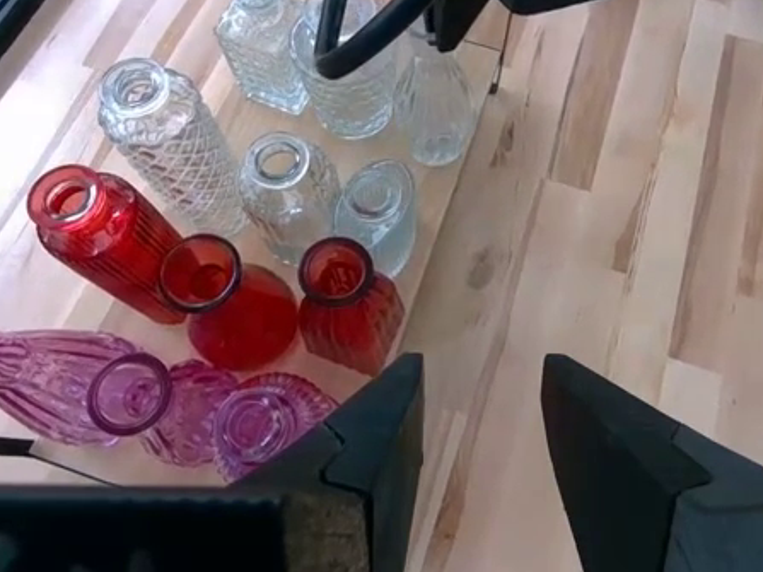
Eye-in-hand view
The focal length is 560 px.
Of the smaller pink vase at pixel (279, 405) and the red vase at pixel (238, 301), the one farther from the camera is the red vase.
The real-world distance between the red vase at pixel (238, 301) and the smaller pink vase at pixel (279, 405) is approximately 8.2 cm.
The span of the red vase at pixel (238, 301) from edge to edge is 5.8 cm.
